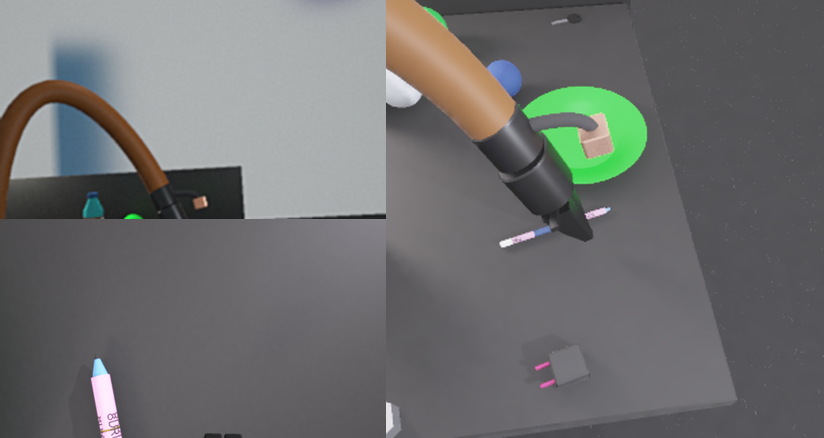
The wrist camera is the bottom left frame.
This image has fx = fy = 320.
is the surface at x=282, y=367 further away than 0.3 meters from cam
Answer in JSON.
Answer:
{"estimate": false}
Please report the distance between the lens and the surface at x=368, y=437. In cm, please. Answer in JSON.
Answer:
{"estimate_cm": 15.2}
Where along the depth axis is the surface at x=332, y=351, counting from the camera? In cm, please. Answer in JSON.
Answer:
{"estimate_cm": 15.9}
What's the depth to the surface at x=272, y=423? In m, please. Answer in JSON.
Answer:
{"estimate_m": 0.146}
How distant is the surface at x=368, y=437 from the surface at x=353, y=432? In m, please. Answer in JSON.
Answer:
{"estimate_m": 0.008}
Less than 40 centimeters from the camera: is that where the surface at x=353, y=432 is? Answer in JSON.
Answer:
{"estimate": true}
